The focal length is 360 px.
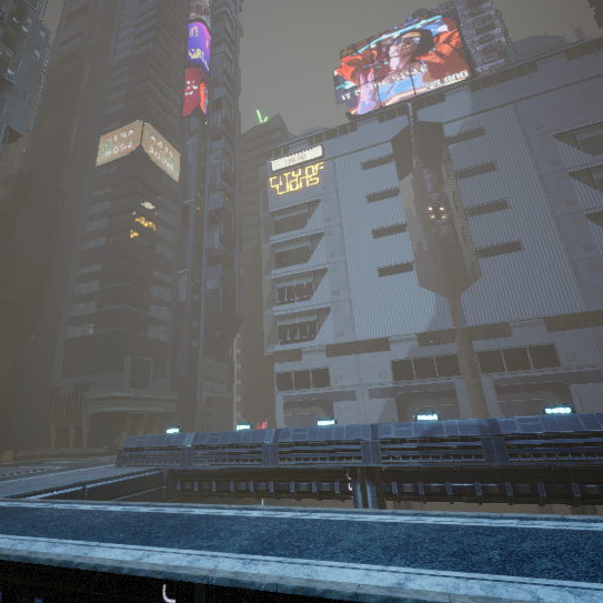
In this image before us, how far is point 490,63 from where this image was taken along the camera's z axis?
252 feet

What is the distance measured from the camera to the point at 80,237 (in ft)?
154

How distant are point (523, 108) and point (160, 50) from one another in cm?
5760

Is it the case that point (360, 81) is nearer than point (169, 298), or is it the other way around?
point (169, 298)

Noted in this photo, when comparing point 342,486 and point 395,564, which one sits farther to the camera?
point 342,486

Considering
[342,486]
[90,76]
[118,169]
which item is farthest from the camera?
[90,76]

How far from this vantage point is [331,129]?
5882cm

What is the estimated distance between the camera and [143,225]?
46.7 m

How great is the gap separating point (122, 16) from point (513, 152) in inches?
2757

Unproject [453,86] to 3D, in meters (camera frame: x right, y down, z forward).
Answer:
(22.66, -32.41, 52.94)

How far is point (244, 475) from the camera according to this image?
72.7 feet

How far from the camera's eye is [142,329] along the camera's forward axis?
44715 mm

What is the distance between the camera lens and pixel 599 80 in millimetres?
46518

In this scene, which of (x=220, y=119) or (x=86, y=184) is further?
(x=220, y=119)

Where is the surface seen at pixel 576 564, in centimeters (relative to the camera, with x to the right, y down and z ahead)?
(436, 417, 602)

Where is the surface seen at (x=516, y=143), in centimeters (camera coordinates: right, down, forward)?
(2864, -2119, 4786)

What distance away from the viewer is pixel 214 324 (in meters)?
50.4

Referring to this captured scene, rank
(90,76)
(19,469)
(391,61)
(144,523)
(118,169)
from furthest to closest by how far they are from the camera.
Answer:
(391,61) → (90,76) → (118,169) → (19,469) → (144,523)

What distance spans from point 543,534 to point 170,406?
1717 inches

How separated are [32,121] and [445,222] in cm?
7208

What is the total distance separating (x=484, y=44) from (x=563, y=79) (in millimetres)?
41105

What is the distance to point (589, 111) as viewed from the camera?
150 feet

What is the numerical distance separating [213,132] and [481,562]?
68008mm
